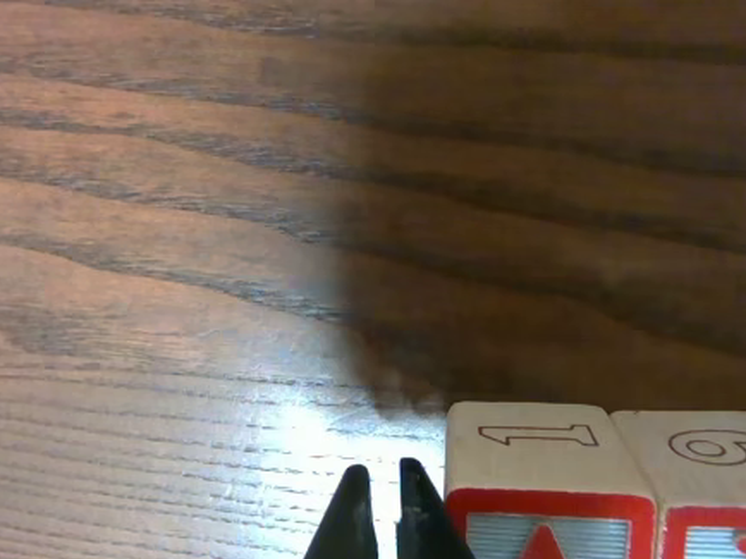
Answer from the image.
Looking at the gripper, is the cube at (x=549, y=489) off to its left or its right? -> right
